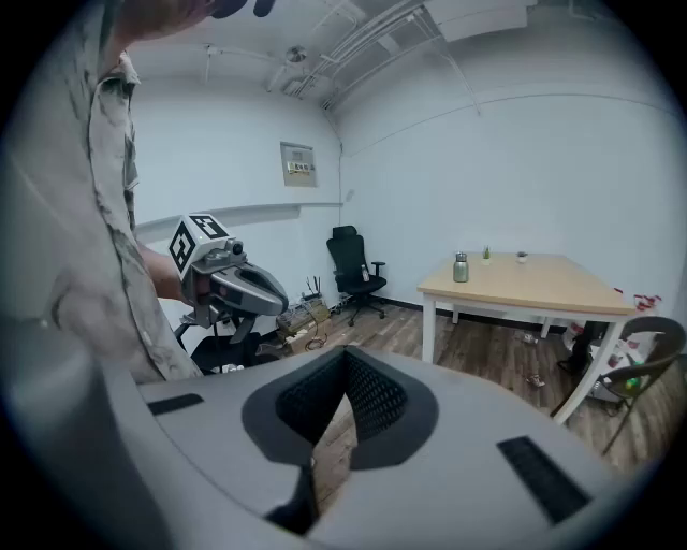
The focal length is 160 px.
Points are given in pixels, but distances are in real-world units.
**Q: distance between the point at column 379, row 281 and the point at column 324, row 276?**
Looks like 79 cm.

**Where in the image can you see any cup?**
column 461, row 266

